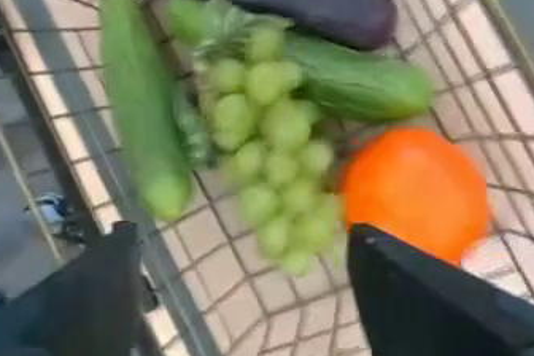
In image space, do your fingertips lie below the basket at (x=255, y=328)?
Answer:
no
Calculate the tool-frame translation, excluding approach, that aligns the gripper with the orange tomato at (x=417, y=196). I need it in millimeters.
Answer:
right by 90 mm and down by 48 mm
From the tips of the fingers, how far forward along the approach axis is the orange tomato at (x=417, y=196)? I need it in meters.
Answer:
0.126 m
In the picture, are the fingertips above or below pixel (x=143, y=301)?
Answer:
above
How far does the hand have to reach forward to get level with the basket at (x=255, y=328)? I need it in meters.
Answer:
0.195 m
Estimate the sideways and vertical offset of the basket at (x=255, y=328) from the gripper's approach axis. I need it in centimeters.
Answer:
right by 2.4 cm and down by 18.0 cm
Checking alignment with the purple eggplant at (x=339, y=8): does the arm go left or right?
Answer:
right
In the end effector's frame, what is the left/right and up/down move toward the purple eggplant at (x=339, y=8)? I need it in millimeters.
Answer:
right by 61 mm and up by 33 mm
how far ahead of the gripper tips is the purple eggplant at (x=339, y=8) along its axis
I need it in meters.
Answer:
0.191 m
